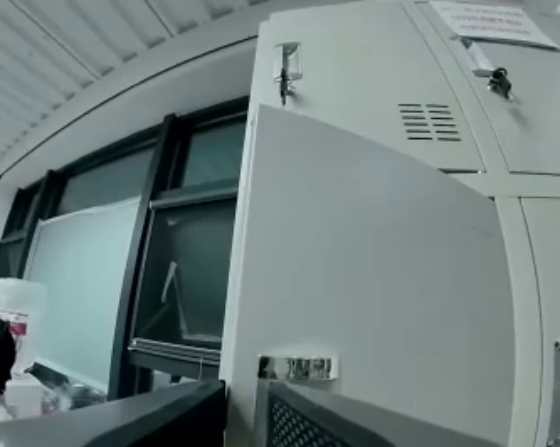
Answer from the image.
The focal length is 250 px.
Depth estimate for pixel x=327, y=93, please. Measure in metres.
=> Approximately 0.334 metres.
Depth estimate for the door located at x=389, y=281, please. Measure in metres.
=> Approximately 0.130 metres.
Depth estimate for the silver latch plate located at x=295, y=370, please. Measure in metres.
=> Approximately 0.104 metres.
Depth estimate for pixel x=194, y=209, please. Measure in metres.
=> Approximately 1.341 metres.
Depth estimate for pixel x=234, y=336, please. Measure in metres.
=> Approximately 0.102 metres.
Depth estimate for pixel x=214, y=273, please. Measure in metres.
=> Approximately 1.229 metres.
